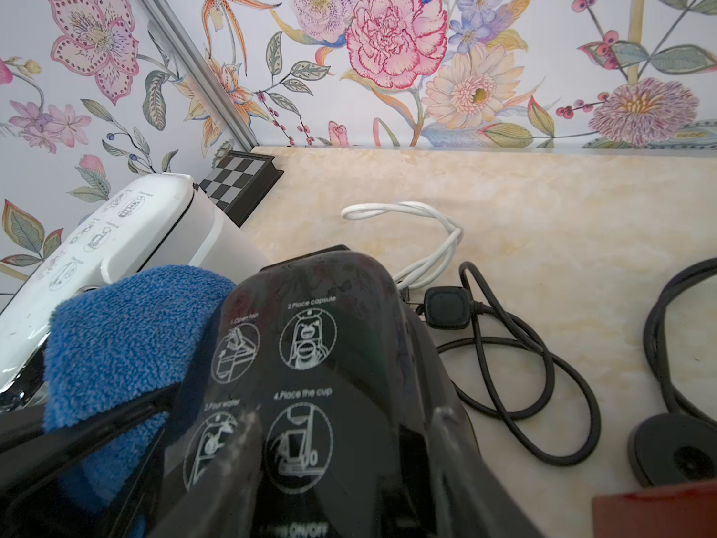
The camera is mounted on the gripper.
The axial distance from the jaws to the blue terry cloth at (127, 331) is 4.6 centimeters.
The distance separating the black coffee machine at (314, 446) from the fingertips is 1.2 centimeters.
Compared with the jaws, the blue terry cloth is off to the left.
